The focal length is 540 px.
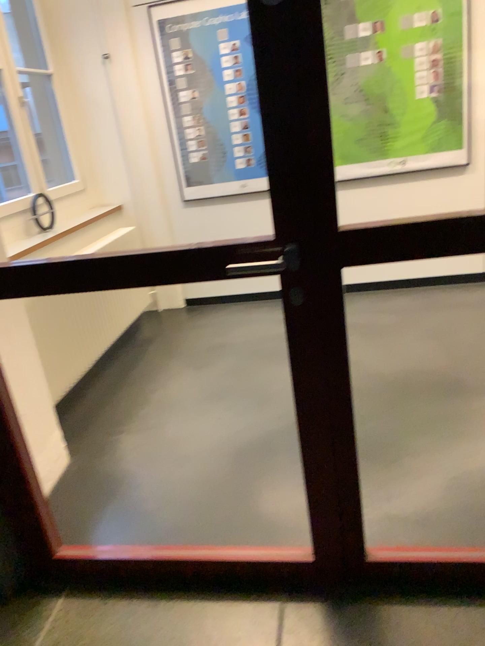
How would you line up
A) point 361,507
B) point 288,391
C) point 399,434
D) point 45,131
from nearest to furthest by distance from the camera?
point 361,507
point 399,434
point 288,391
point 45,131

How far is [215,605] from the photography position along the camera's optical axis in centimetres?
164

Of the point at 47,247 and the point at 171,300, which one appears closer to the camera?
the point at 47,247

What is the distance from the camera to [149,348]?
3609 mm

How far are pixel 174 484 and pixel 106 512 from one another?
287mm

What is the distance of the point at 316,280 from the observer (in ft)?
4.26

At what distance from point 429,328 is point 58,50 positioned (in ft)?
10.3

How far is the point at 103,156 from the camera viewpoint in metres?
3.94

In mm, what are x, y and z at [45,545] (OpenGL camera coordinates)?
(-643, -753, -1760)

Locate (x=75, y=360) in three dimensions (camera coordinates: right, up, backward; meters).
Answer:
(-0.97, -0.26, -3.13)

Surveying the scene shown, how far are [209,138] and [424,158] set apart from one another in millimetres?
1487

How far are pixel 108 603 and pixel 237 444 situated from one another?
90 cm

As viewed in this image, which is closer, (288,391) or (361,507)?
(361,507)

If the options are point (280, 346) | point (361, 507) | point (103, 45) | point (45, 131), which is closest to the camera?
point (361, 507)

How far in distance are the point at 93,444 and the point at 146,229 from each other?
1.99m

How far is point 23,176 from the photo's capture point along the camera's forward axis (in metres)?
4.00

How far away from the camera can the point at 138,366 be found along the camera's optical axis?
339 centimetres

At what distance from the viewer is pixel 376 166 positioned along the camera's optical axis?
3689 mm

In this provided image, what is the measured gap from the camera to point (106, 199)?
13.3 feet

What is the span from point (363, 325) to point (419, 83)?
161 centimetres

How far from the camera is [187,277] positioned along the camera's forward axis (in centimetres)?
135

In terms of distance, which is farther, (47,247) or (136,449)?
(47,247)

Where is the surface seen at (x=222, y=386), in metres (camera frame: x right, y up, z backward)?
(-0.11, -0.39, -2.99)
